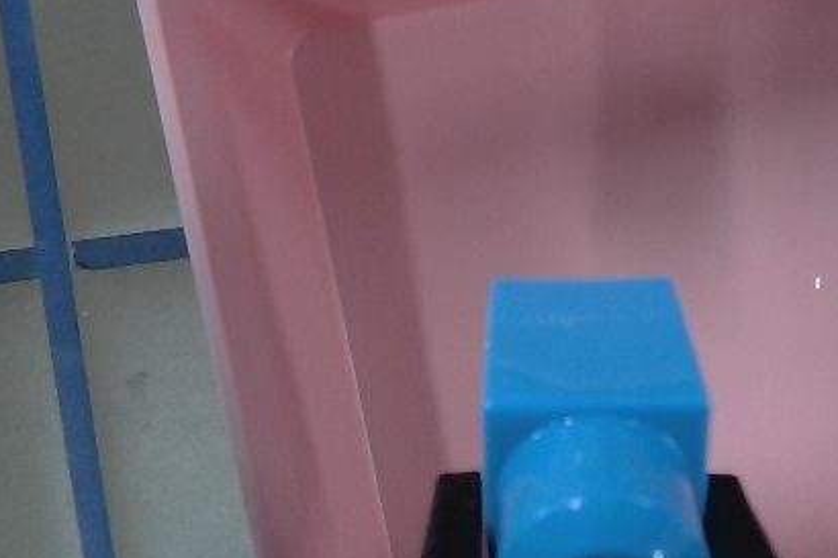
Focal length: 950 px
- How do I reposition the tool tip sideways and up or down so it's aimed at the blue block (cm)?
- left: 0.2 centimetres and up: 2.9 centimetres
